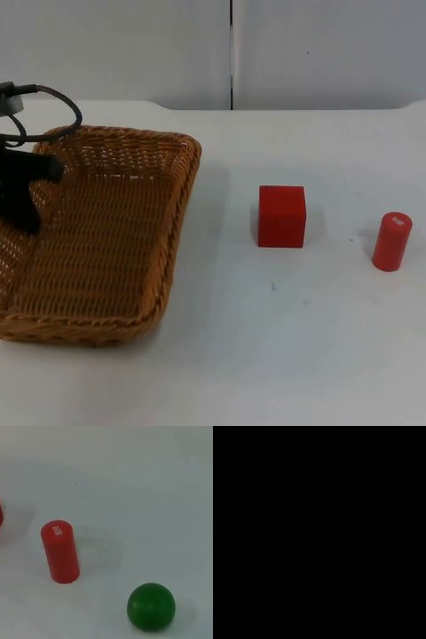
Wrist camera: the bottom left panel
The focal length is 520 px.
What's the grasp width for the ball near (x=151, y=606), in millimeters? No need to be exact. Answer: 43 millimetres
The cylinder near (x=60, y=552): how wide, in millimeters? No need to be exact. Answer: Looks like 30 millimetres.
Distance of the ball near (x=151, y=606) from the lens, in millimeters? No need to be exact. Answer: 451 millimetres or so.
